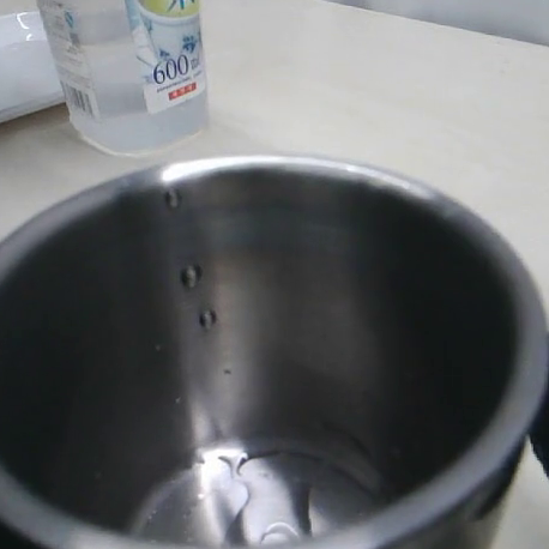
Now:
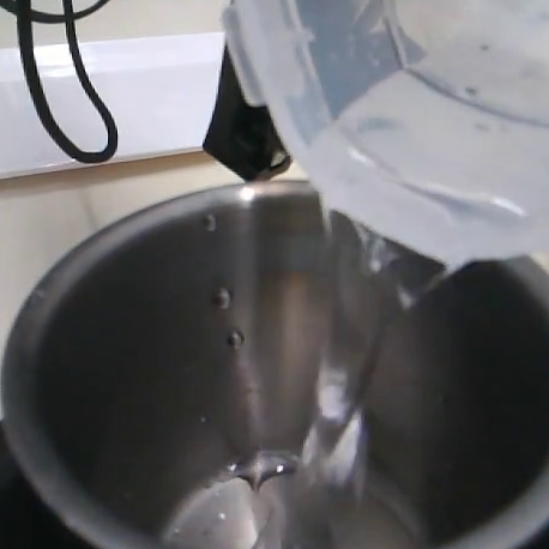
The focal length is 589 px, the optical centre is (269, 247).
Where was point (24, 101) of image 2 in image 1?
out of view
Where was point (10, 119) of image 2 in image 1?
out of view
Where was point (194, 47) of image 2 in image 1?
out of view
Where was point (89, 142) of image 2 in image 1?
out of view
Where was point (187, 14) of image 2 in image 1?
out of view
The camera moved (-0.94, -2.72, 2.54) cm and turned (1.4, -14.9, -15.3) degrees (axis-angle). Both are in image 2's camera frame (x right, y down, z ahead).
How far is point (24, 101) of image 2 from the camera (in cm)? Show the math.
Same point in image 1: out of view, so can't triangulate
Depth ~ 36.5 cm
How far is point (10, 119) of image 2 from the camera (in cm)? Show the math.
Same point in image 1: out of view, so can't triangulate
Depth ~ 34.2 cm
